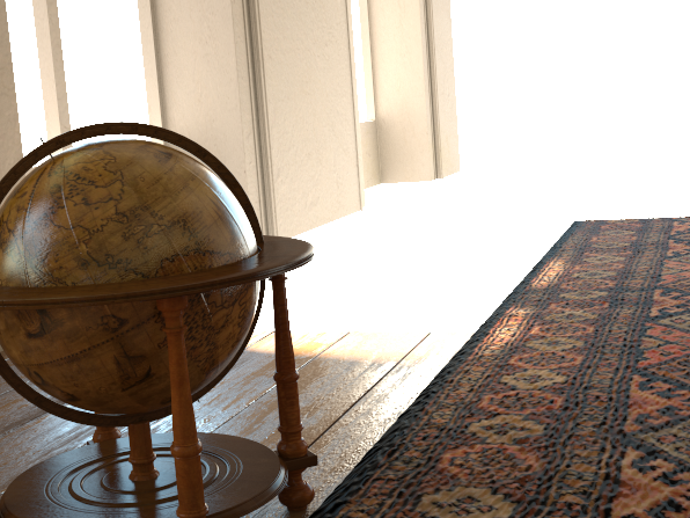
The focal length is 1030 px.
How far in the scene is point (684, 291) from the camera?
23.1 ft

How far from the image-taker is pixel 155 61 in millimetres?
10832

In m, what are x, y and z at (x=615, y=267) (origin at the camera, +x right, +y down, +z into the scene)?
(2.07, 0.06, 8.12)

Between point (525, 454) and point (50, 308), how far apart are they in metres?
2.04

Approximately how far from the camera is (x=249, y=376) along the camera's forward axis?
18.6 feet

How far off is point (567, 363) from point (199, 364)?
2.78 m

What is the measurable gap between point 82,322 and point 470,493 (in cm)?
158

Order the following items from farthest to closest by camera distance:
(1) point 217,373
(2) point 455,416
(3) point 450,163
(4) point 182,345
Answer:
(3) point 450,163, (2) point 455,416, (1) point 217,373, (4) point 182,345

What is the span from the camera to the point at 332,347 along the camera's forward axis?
6.22 m

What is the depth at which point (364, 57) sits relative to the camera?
18199 mm

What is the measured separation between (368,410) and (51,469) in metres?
1.74

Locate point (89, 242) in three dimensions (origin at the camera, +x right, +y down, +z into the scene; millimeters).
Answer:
(-740, -47, 2926)

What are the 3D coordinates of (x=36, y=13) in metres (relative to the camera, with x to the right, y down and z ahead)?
(-2.77, -2.21, 9.01)

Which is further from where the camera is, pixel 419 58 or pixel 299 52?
pixel 419 58

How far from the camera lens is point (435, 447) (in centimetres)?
422

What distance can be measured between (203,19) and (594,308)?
577 cm

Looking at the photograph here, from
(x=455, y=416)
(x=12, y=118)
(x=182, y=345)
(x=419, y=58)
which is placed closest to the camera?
(x=182, y=345)

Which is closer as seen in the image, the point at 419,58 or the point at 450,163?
the point at 419,58

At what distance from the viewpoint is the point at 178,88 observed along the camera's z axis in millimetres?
10885

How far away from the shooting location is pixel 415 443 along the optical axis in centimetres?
430

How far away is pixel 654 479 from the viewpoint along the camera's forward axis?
12.4 ft

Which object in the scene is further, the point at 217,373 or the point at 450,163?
the point at 450,163

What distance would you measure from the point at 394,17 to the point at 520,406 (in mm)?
14160
